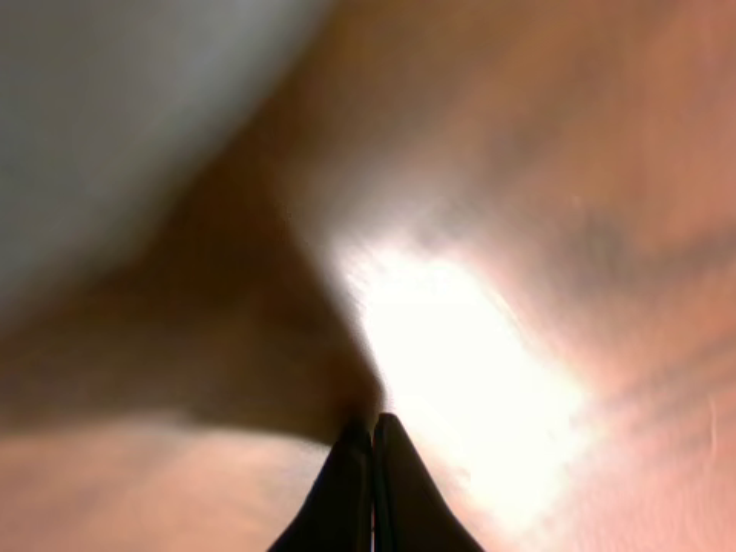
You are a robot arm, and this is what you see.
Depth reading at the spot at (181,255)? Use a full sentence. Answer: The spot at (181,255) is at a depth of 7.3 centimetres.
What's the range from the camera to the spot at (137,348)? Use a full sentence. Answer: The distance from the camera to the spot at (137,348) is 7.8 centimetres.
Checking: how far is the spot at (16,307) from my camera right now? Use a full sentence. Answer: In this image, the depth of the spot at (16,307) is roughly 7.1 centimetres.
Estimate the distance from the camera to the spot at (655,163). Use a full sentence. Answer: Measured from the camera, the spot at (655,163) is 8.5 centimetres away.
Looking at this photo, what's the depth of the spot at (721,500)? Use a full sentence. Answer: The camera sees the spot at (721,500) at a depth of 14.3 centimetres.
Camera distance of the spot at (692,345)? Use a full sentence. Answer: Seen from the camera, the spot at (692,345) lies at a depth of 10.9 centimetres.
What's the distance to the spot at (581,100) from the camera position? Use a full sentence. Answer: Relative to the camera, the spot at (581,100) sits at a depth of 7.6 centimetres.
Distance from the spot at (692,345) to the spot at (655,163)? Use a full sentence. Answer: The distance separating the spot at (655,163) and the spot at (692,345) is roughly 4.8 centimetres.
